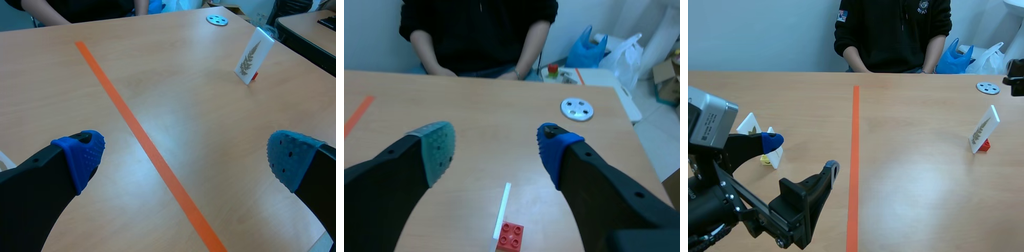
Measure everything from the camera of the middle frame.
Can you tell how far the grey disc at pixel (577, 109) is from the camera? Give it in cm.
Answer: 46.6 centimetres.
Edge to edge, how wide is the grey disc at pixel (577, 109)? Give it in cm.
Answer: 7.4 centimetres.
